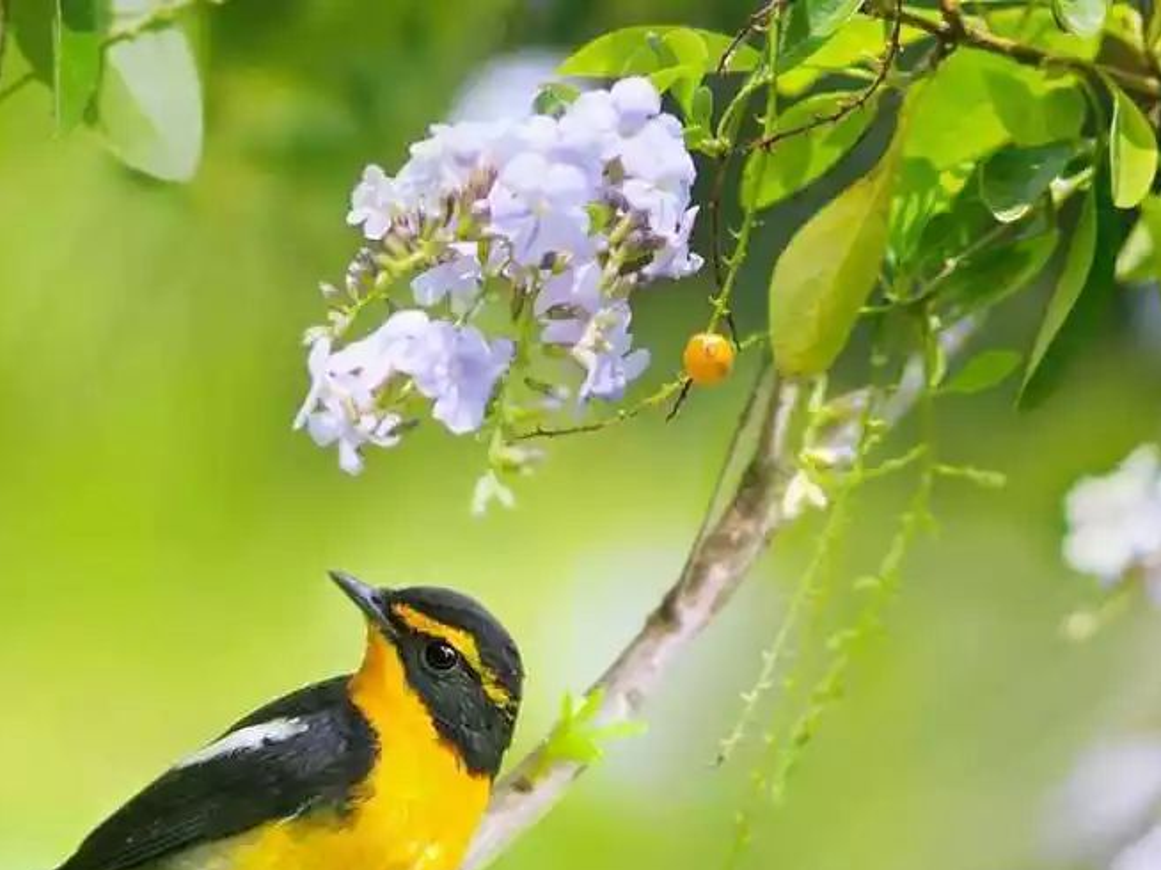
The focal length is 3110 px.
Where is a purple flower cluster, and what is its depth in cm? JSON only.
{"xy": [505, 263], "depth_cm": 49.1}
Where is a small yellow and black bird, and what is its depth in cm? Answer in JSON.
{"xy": [293, 814], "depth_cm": 53.2}
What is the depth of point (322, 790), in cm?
53.2
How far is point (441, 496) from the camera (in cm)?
59.7
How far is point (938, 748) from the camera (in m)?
0.61
